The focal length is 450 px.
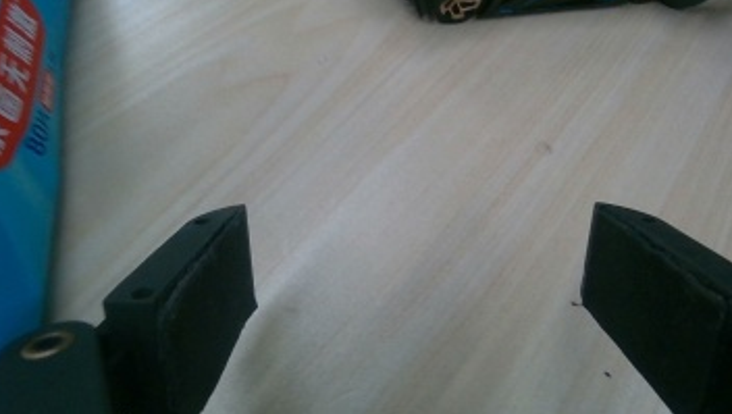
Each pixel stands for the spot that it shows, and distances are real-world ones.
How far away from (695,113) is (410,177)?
0.390ft

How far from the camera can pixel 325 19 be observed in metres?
0.18

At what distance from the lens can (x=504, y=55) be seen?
17.5 centimetres

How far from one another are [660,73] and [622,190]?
0.211 ft

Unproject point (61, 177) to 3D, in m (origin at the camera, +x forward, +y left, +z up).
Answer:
(0.136, 0.092, 0.009)

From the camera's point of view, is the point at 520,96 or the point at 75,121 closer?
the point at 75,121

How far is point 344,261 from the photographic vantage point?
0.13 meters

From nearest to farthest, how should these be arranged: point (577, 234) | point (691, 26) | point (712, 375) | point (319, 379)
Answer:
point (712, 375) → point (319, 379) → point (577, 234) → point (691, 26)

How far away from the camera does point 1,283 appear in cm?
10.4

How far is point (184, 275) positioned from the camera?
2.81 inches

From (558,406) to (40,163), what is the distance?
0.503 ft

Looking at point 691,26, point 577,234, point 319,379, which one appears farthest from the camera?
point 691,26

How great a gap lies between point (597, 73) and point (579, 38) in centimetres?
1.9

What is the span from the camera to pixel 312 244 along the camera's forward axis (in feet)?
0.44

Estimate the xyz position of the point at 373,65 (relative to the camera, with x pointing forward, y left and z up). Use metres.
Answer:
(0.167, -0.003, 0.053)

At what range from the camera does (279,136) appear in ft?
0.49

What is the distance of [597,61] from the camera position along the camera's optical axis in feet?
0.59

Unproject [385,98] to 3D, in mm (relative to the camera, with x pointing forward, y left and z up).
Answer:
(160, -7, 39)

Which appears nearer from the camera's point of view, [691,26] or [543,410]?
[543,410]

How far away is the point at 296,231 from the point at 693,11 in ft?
0.68

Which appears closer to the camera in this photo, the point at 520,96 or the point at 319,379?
the point at 319,379

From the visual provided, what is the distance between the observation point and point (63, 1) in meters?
0.15

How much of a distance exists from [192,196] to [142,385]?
80 millimetres
